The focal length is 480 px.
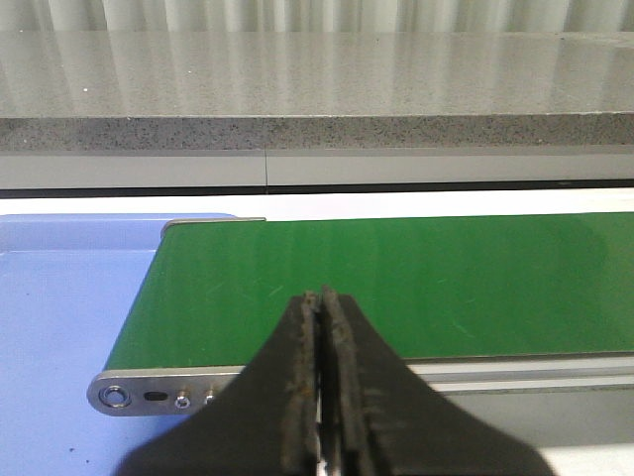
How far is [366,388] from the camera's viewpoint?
0.076 meters

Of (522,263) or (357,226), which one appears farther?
(357,226)

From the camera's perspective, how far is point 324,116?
52.4 cm

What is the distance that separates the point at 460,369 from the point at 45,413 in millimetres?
247

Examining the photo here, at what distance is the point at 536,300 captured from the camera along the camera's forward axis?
29.0 centimetres

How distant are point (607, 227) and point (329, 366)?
1.104 ft

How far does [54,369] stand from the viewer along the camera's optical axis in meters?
0.327

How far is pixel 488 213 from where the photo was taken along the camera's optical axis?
503 millimetres

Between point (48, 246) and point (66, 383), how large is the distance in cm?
17.8

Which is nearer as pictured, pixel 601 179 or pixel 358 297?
pixel 358 297

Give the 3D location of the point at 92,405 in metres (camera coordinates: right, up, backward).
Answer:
(-0.112, -0.094, -0.244)

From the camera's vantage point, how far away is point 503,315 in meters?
0.278

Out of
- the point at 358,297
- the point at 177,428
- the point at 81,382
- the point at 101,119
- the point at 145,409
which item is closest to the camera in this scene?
the point at 177,428

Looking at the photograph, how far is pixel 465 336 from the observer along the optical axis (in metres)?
0.264

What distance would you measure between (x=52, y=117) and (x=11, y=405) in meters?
0.315

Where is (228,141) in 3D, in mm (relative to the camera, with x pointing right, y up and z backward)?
(-98, 82, -532)

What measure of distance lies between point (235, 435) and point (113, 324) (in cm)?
33.8

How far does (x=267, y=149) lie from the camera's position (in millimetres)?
540

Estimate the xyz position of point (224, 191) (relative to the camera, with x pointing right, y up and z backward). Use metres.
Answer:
(-0.109, 0.028, -0.567)

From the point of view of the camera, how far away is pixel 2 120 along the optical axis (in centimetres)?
50.8

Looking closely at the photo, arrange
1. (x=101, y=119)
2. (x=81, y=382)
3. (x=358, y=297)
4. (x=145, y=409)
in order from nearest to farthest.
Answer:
1. (x=145, y=409)
2. (x=358, y=297)
3. (x=81, y=382)
4. (x=101, y=119)

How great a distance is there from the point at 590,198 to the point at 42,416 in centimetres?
53.2

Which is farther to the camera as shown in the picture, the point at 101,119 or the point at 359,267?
the point at 101,119
